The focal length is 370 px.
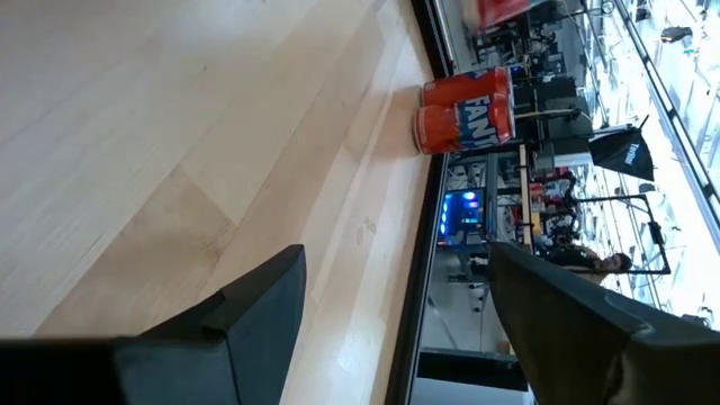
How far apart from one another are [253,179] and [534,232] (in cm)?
319.8

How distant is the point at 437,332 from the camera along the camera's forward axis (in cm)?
300.6

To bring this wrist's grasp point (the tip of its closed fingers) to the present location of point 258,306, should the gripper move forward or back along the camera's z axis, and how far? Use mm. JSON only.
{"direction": "back", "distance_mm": 38}

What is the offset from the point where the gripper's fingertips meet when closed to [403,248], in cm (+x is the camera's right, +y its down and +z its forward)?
(4.9, 3.4, 33.1)

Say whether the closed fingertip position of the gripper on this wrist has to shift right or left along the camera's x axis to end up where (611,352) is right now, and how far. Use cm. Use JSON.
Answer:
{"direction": "right", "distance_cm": 3.3}

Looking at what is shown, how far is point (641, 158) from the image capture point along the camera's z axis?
2632 mm

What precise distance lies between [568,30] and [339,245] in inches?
201.22

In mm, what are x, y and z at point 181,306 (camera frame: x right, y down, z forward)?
(-83, 50, 178)

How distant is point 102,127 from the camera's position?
0.151 m

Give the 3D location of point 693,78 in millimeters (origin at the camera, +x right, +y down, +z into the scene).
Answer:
(3400, -1256, 3654)

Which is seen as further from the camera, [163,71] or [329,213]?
[329,213]

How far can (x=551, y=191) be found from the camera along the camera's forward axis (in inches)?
126.47

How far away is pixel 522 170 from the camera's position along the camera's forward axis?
2988mm

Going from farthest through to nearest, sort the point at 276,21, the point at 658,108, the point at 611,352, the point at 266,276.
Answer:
1. the point at 658,108
2. the point at 276,21
3. the point at 266,276
4. the point at 611,352

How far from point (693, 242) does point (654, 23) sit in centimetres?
234.8

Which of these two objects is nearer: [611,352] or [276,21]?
[611,352]

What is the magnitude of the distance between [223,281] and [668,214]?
462.0 cm

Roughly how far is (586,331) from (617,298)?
11 mm

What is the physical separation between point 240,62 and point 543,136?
3539 millimetres

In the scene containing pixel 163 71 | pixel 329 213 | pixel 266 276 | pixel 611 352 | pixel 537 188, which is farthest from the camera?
pixel 537 188

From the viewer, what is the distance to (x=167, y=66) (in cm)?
17.9

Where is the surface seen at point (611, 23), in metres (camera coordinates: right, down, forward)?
(2.917, -2.042, 4.122)

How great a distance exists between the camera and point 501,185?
11.063 feet

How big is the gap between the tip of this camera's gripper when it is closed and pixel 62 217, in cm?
12.2

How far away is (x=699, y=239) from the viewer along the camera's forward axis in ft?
11.103

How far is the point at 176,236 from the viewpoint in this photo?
177 millimetres

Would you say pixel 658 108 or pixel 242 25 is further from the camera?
pixel 658 108
